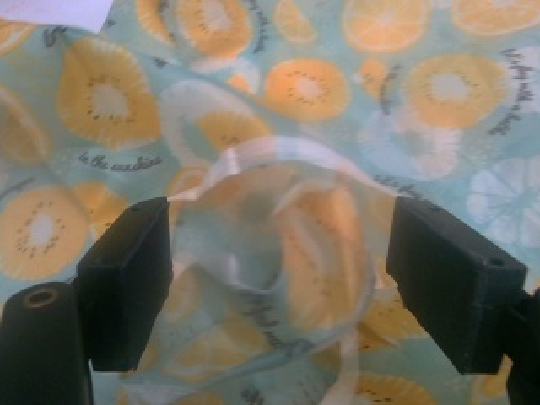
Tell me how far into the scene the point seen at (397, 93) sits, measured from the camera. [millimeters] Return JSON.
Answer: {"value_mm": 198}
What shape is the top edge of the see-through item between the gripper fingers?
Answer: Its top edge is curved like an arch.
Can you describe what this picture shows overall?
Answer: Two black gripper fingers reach in from the left and right over a blue-green surface printed with yellow and orange fruit slices and bits of writing. Between them is a see-through item with pale, shiny edges, and the print shows through it. A corner of something whitish is visible at the top left.
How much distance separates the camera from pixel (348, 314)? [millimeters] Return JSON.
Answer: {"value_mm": 122}
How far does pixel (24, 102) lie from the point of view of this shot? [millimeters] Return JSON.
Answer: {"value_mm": 175}
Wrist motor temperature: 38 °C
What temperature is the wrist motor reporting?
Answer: 38 °C
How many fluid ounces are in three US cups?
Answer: Three US cups hold 24 US fluid ounces.
